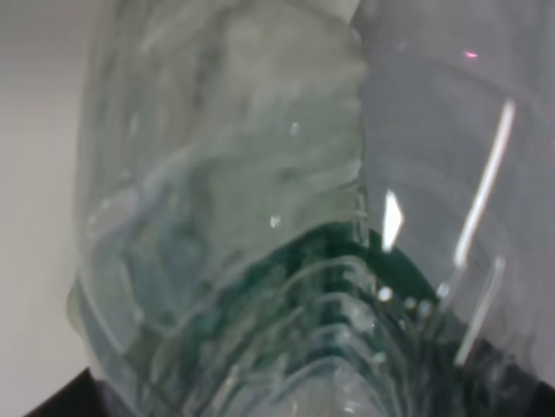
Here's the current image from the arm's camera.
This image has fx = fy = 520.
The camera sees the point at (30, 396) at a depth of 10.7 in.
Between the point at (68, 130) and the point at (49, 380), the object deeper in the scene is the point at (49, 380).
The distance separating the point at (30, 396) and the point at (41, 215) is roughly 4.0 in.
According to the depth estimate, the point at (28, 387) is 10.5 in from the camera.
